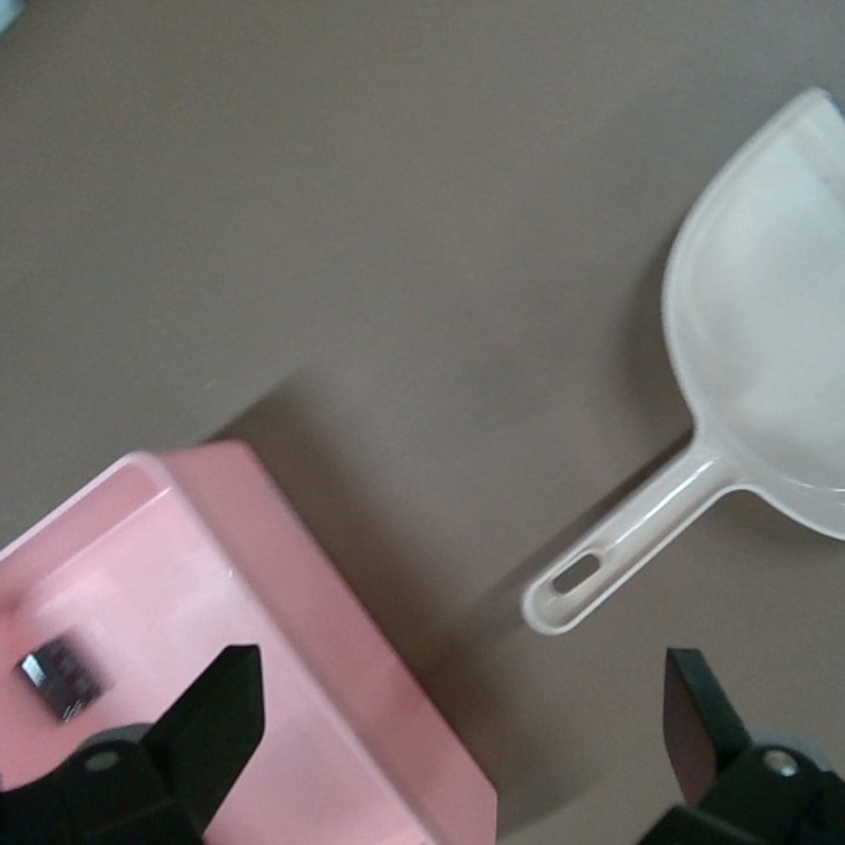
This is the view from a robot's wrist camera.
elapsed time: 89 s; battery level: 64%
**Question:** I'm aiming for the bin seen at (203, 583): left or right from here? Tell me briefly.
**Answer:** To bring the tool in line with the bin seen at (203, 583), nudge it left.

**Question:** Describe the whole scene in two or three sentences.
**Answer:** A pink bin with a small dark object inside sits at the lower left of a plain grey-brown surface. A white dustpan-like scoop with a handle lies at the right, partly out of view. Two black gripper fingers reach in from the bottom edge.

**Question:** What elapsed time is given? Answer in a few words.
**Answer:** 89 seconds

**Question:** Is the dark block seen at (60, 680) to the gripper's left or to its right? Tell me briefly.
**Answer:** With the gripper as reference, the dark block seen at (60, 680) sits to the left.

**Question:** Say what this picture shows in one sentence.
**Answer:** A gripper's view of a grey-brown surface with a pink bin holding a small dark item and a white scoop with a handle.

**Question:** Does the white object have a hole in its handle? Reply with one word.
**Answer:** Yes

